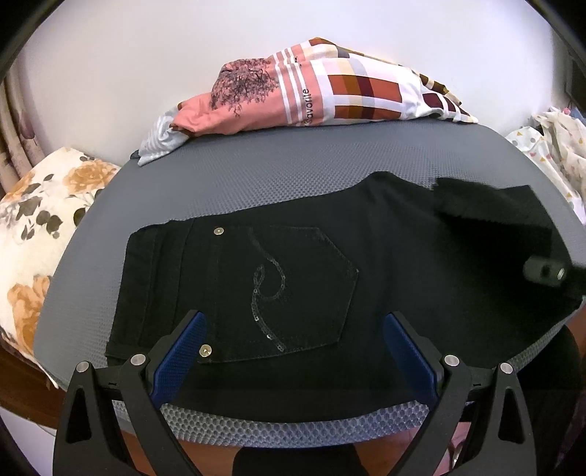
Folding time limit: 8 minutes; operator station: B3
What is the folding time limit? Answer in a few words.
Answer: 8 minutes
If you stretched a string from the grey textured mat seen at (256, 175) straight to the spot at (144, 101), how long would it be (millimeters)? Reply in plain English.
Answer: In the real scene, the grey textured mat seen at (256, 175) and the spot at (144, 101) are separated by 521 millimetres, point to point.
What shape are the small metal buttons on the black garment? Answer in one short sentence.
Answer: The buttons are round.
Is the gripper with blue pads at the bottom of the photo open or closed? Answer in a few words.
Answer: It is open.
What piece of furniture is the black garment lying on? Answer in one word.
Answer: Table
